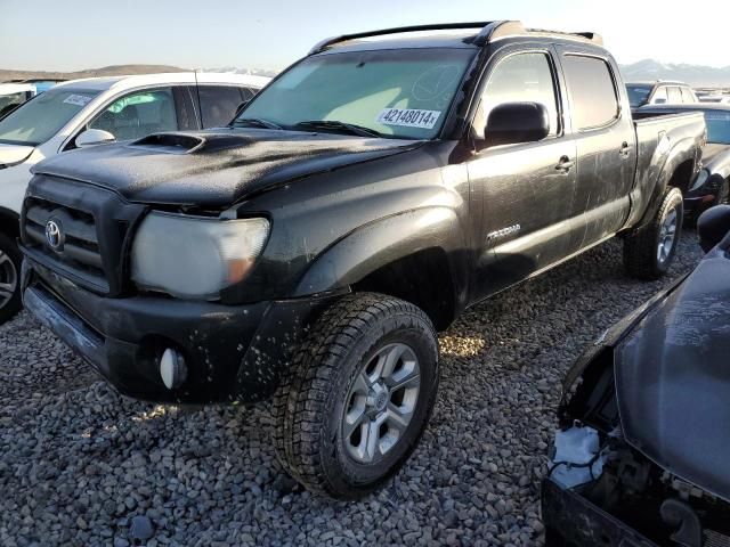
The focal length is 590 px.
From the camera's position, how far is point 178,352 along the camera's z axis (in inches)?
78.8

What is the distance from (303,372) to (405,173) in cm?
91

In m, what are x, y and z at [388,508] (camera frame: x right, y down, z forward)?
(0.09, 0.95, 2.39)

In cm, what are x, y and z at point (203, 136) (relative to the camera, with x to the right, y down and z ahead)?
(-77, -66, 284)

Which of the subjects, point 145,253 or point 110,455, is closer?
point 145,253

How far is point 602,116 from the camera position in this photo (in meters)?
3.93

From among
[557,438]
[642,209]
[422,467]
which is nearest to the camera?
[557,438]

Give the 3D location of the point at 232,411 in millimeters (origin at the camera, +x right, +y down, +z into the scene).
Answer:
(-673, 702, 3010)

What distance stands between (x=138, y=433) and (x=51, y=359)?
3.75ft

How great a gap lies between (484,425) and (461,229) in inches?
39.1

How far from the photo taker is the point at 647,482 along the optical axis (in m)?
1.55

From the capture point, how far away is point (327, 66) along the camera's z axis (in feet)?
11.5

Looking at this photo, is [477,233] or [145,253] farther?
[477,233]

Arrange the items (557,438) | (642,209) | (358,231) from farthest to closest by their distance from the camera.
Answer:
(642,209) > (358,231) > (557,438)

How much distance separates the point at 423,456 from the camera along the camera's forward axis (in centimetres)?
270

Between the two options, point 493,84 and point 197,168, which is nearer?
point 197,168

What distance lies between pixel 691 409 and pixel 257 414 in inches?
80.1

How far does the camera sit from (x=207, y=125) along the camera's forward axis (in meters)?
5.24

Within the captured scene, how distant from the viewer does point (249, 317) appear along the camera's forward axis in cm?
197

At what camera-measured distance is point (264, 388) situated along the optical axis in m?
2.07

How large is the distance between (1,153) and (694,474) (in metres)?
4.55

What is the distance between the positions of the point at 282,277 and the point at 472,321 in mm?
2380

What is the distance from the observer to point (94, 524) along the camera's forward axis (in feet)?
7.48
